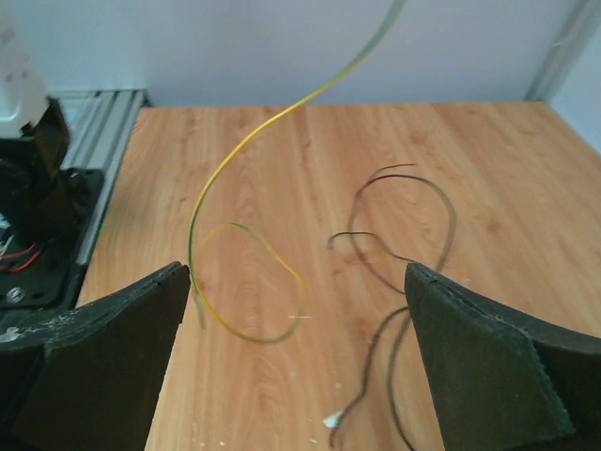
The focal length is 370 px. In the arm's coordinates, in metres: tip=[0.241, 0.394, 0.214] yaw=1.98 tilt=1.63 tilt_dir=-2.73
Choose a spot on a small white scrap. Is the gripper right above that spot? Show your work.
Small white scrap: at (331, 422)
Going straight down, the gripper lands at: (272, 416)
Offset right in the image ~ 0.047 m
Offset up in the image ~ -0.004 m
Image right, in the arm's axes = (cos(yaw), sin(yaw)) = (cos(1.98), sin(1.98)) = (-0.398, 0.917)
Image up, in the arm's axes = (-sin(yaw), cos(yaw)) = (-0.917, -0.398)
Move = offset right * image right + offset up * image up = 0.047 * (-0.398, 0.917) + (-0.004) * (-0.917, -0.398) = (-0.015, 0.045) m
New position = tip + move = (0.241, 0.394) + (-0.015, 0.045) = (0.226, 0.439) m
Distance to move = sqrt((-0.015)**2 + 0.045**2) = 0.047 m
Lined up (within 0.02 m)? 0.047 >= 0.02, so no
